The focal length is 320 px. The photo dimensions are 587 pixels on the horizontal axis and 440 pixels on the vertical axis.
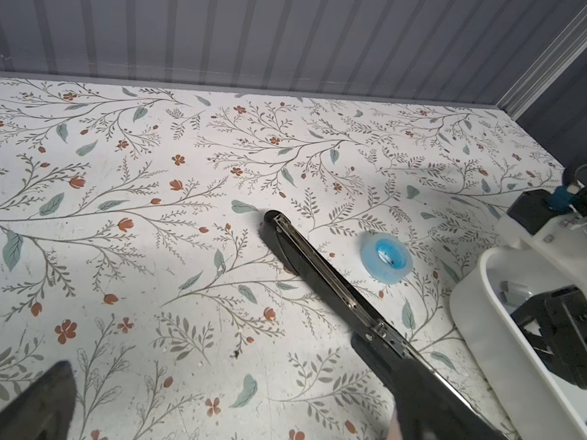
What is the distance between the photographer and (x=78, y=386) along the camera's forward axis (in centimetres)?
22.3

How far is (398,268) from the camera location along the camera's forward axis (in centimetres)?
37.9

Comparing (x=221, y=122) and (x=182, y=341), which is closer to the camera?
(x=182, y=341)

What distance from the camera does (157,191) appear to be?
343mm

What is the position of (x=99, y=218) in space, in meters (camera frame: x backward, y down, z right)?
(-0.298, -0.001, -0.197)

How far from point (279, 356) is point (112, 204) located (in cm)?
21.7

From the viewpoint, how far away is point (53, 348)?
0.23m

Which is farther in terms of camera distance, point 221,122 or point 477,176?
point 477,176

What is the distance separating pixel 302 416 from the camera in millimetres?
276

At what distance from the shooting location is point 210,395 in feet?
0.84

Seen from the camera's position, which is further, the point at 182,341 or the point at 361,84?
the point at 361,84

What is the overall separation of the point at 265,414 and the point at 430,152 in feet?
1.54

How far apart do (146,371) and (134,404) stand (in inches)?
0.86

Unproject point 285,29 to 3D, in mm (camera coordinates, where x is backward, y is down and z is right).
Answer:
(-500, -284, -14)

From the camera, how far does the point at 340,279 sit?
13.10 inches

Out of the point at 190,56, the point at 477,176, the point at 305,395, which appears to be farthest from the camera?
the point at 477,176

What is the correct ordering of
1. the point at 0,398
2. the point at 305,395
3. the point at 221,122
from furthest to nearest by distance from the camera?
1. the point at 221,122
2. the point at 305,395
3. the point at 0,398

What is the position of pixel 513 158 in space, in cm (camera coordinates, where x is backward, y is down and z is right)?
(-65.6, -10.7, 38.4)

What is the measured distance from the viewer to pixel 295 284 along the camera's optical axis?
1.119 feet

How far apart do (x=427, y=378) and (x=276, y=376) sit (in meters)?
0.21

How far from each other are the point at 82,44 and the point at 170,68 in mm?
130

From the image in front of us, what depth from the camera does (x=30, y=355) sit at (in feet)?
0.72

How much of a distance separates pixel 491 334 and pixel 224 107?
0.40 meters
